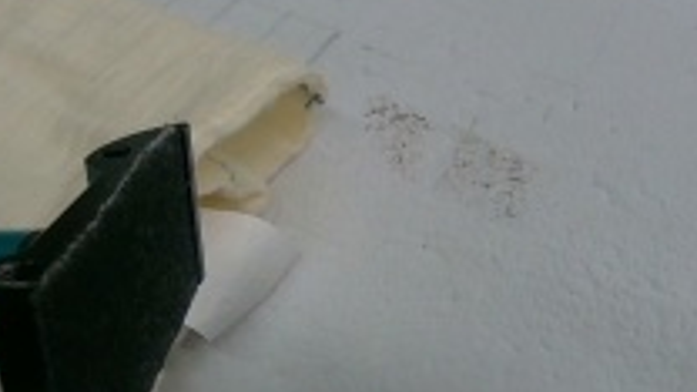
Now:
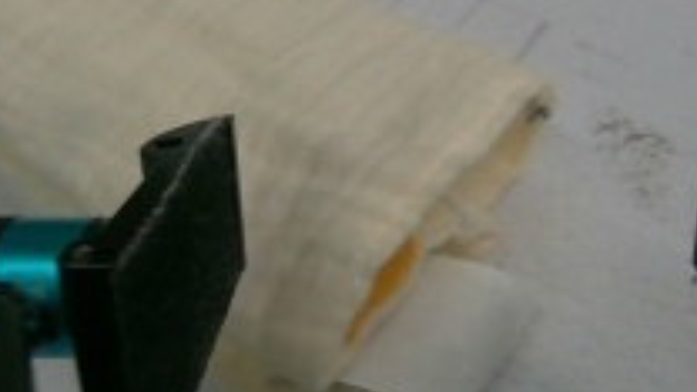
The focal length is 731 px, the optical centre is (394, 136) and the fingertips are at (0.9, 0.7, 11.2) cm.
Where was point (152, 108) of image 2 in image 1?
out of view
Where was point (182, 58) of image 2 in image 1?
[20, 82]
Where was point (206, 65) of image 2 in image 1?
[39, 86]
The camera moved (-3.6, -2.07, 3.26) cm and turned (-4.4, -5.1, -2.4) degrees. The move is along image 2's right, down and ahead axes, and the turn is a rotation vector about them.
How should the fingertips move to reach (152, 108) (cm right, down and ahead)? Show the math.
Match in image 1: out of view, so can't triangulate
Depth ≈ 16.4 cm
Right of the camera = (x - centre x) * depth / focal length = (152 - 394) * 16.4 / 731 = -5.4 cm
Down from the camera = (y - centre y) * depth / focal length = (108 - 136) * 16.4 / 731 = -0.6 cm
Offset = (right, down, depth) - fingertips = (-5.4, -0.6, 16.4) - (0.9, 0.7, 11.2) = (-6.3, -1.3, 5.2) cm
Between the fingers? no
